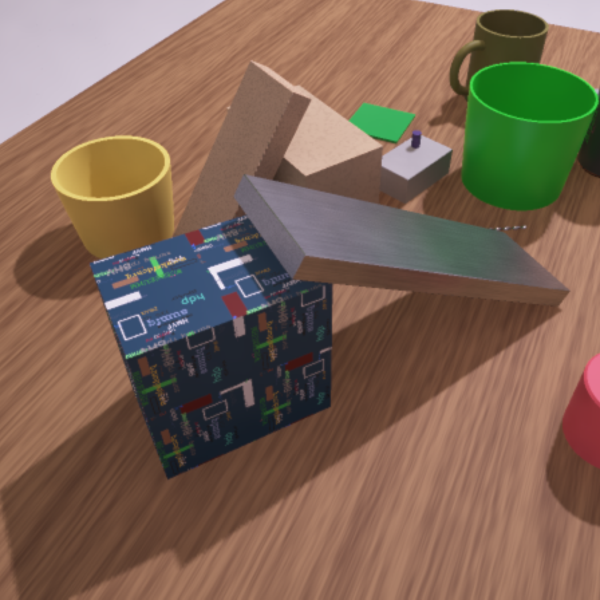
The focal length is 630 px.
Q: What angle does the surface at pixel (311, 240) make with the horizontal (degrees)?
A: 30°.
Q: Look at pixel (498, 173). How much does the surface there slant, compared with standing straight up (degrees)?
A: 5°.
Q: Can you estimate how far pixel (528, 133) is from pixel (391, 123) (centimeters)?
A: 19.0 cm.
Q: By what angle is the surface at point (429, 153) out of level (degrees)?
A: 0°.
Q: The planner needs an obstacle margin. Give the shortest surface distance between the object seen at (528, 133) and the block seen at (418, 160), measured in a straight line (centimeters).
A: 1.0 cm.
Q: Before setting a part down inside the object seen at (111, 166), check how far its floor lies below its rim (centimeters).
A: 6.1 cm.
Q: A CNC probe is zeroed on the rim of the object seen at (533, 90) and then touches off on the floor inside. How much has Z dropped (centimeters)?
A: 8.9 cm.
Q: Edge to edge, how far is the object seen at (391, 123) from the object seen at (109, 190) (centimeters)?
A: 20.6 cm.
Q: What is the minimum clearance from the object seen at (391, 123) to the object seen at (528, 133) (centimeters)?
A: 7.3 cm.
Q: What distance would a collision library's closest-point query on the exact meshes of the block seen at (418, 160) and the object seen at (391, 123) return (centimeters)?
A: 2.8 cm.
